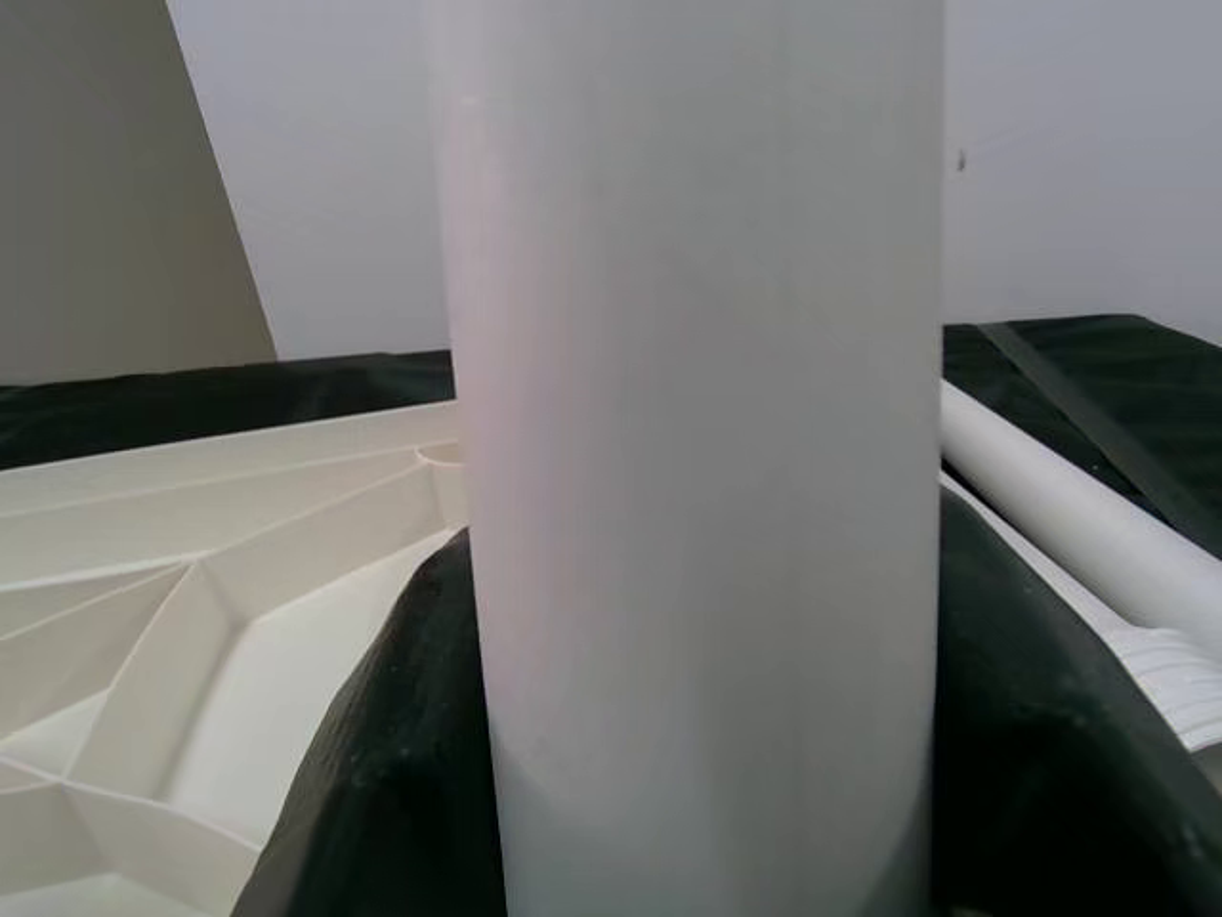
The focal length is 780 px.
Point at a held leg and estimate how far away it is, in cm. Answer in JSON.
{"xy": [695, 478], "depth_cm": 5.4}
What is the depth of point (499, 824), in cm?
6.3
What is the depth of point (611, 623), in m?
0.055
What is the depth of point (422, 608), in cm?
6.8
